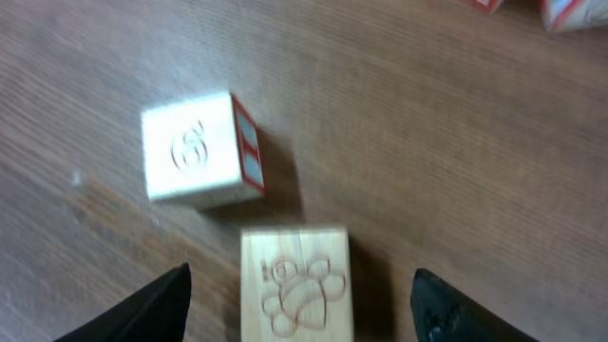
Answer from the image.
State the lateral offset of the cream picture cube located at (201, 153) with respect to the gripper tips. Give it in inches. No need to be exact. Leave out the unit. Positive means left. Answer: +1
